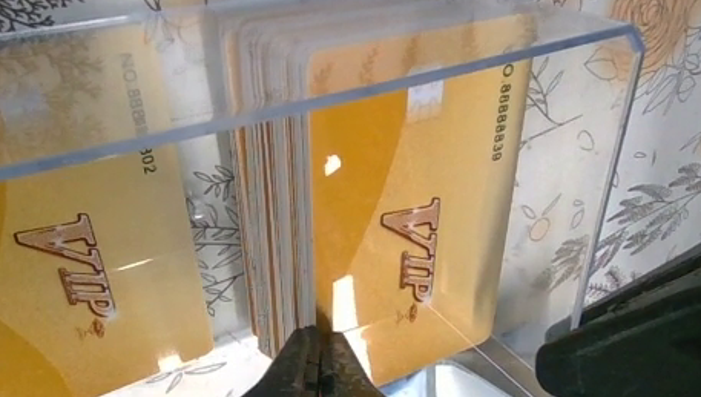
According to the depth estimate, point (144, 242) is 148 mm from the camera.
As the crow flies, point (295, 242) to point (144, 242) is 36 mm.
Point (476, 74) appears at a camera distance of 139 mm.
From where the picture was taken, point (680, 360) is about 131 mm away.
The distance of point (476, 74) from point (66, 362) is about 112 mm.
